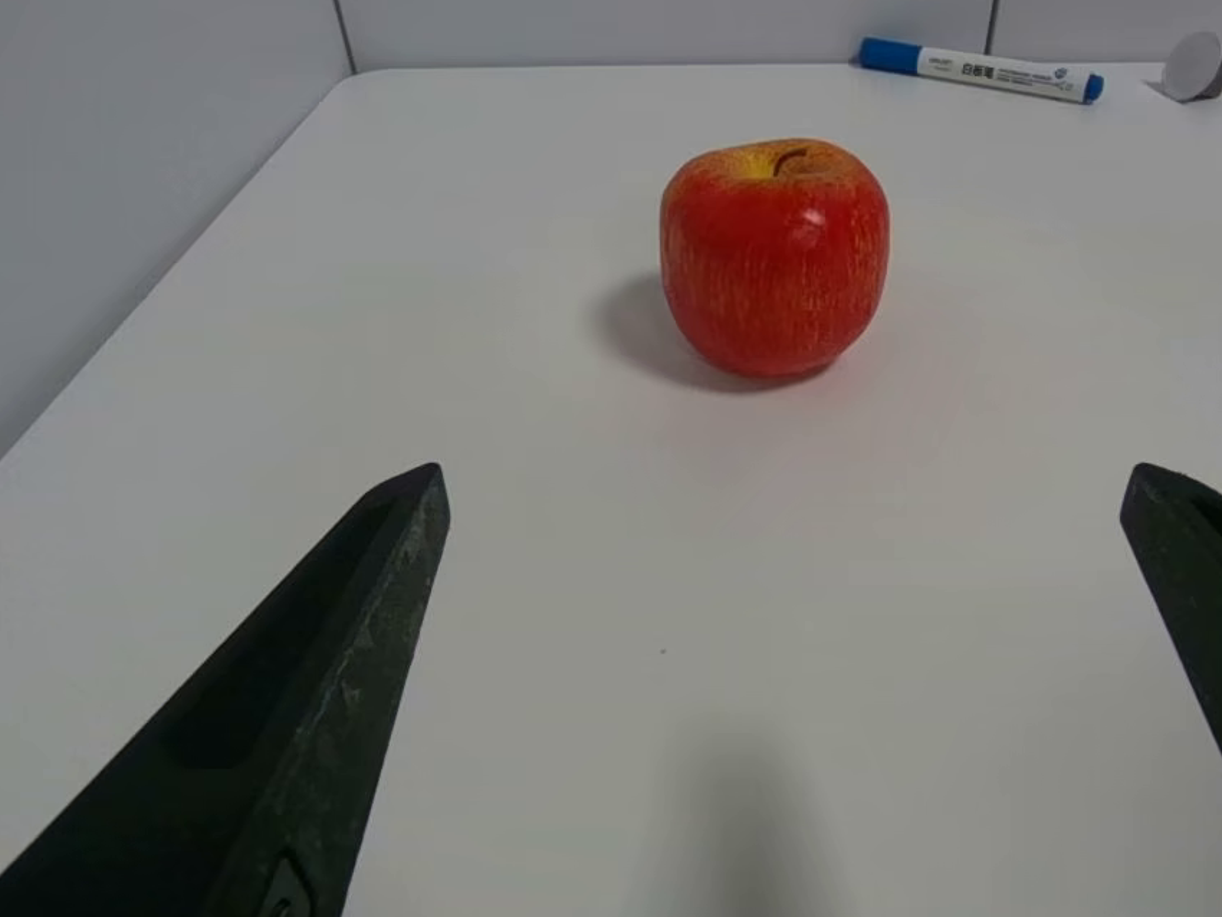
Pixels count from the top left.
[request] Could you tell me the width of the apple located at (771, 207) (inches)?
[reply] 3.2
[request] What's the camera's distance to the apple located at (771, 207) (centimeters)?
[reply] 30.9
